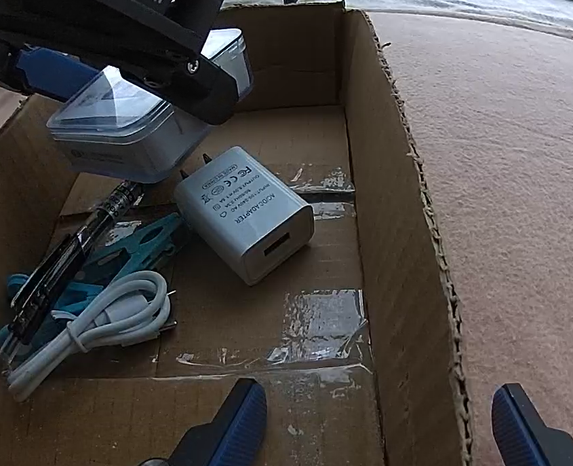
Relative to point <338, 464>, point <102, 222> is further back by 6 cm.
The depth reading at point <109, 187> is 21 cm.
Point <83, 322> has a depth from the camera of 14 cm.
